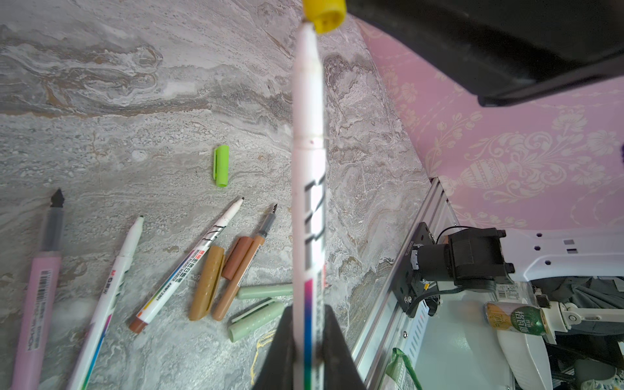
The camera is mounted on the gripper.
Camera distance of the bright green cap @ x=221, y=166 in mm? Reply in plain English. The bright green cap @ x=221, y=166 has a depth from the camera of 229 mm.
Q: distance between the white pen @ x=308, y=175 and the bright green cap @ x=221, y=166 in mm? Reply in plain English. The segment joining the white pen @ x=308, y=175 and the bright green cap @ x=221, y=166 has a length of 192 mm.
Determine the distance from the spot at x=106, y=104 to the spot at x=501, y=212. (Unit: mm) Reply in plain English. The real-world distance between the spot at x=106, y=104 and the spot at x=501, y=212 is approximately 820 mm.
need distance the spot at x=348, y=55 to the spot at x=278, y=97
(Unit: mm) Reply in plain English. The distance separating the spot at x=348, y=55 and the spot at x=278, y=97 is roughly 266 mm.
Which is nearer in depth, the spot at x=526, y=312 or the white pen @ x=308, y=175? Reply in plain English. Checking the spot at x=526, y=312 against the white pen @ x=308, y=175, the one with less depth is the white pen @ x=308, y=175.
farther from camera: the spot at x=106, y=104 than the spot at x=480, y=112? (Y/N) N.
